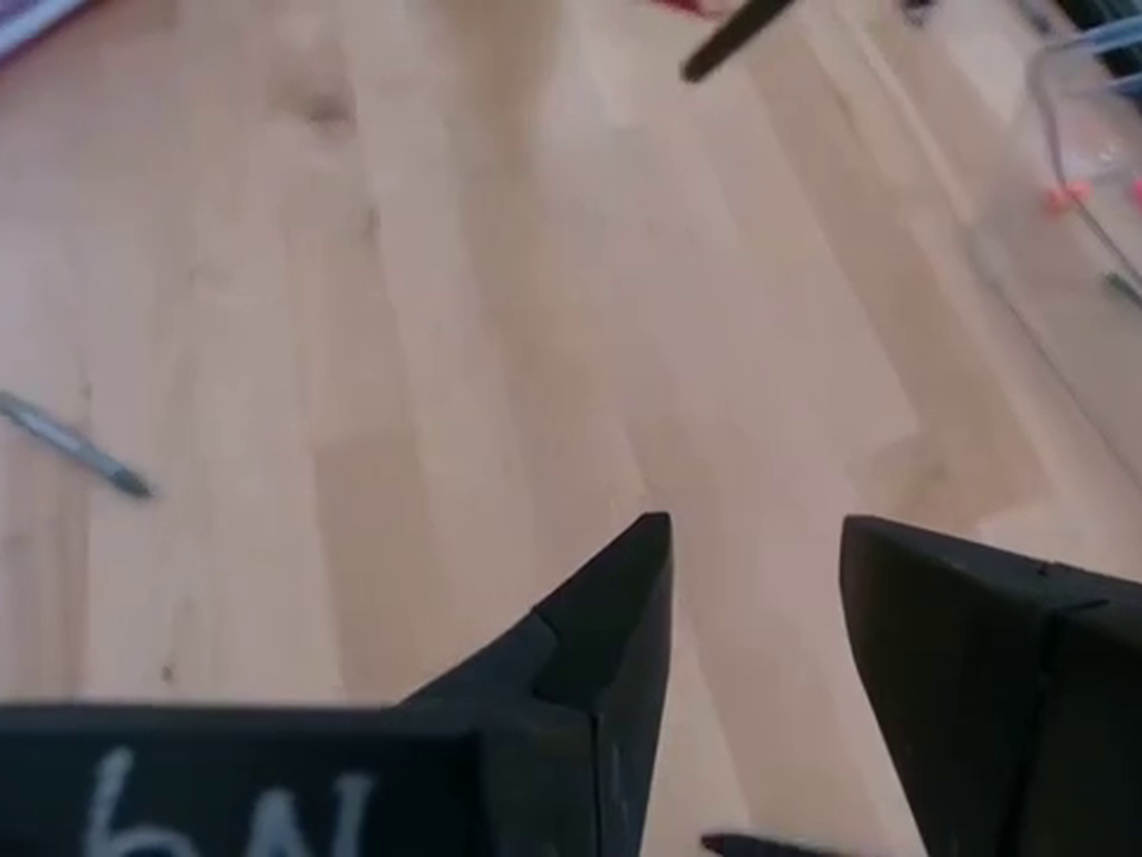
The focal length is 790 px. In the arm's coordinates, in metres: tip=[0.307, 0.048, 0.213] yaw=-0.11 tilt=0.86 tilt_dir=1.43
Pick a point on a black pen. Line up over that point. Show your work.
Black pen: at (15, 408)
Going straight down, the gripper lands at: (690, 753)
Offset right in the image ≈ -0.303 m
Offset up in the image ≈ 0.139 m
Image right, in the arm's axes = (cos(yaw), sin(yaw)) = (cos(-0.11), sin(-0.11)) = (0.994, -0.110)
Image up, in the arm's axes = (-sin(yaw), cos(yaw)) = (0.110, 0.994)
Move = offset right × image right + offset up × image up = -0.303 × (0.994, -0.110) + 0.139 × (0.110, 0.994) = (-0.286, 0.171) m
Target = tip + move = (0.307, 0.048) + (-0.286, 0.171) = (0.021, 0.219) m
Length of the move = √((-0.286)² + 0.171²) = 0.333 m
Lined up to begin with (within 0.02 m)? 0.333 ≥ 0.02, so no
